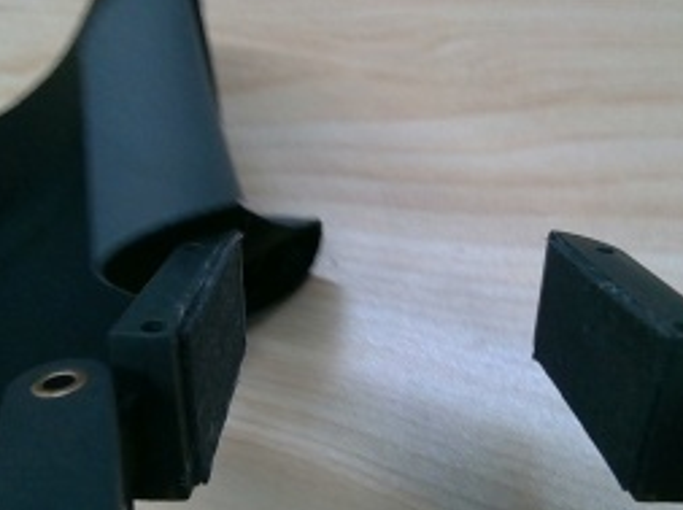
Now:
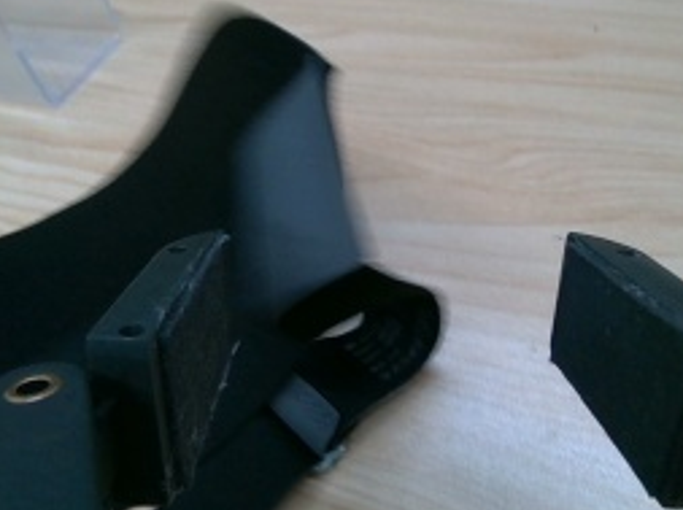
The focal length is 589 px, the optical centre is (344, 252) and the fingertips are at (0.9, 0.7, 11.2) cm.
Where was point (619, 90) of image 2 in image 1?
out of view
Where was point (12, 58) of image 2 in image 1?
out of view
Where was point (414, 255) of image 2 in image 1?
[327, 157]
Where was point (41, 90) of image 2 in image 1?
out of view
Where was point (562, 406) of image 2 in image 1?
[492, 308]
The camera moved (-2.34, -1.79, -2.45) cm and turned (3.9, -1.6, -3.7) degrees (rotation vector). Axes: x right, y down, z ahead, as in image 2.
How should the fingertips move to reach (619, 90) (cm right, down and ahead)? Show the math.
Match in image 1: out of view, so can't triangulate
Estimated depth ≈ 24.8 cm
Right of the camera = (x − centre x) × depth / focal length = (619 − 344) × 24.8 / 589 = 11.6 cm
Down from the camera = (y − centre y) × depth / focal length = (90 − 252) × 24.8 / 589 = -6.8 cm
Offset = (right, down, depth) − fingertips = (11.6, -6.8, 24.8) − (0.9, 0.7, 11.2) = (10.7, -7.5, 13.6) cm
Between the fingers? no
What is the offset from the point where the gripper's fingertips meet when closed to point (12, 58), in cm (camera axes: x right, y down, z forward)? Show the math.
Match in image 1: out of view, so can't triangulate
Estimated depth ≈ 26.9 cm
Right of the camera ≈ -15.3 cm
Down from the camera ≈ -9.0 cm
Offset = (right, down, depth) − fingertips = (-15.3, -9.0, 26.9) − (0.9, 0.7, 11.2) = (-16.2, -9.7, 15.7) cm
Between the fingers? no
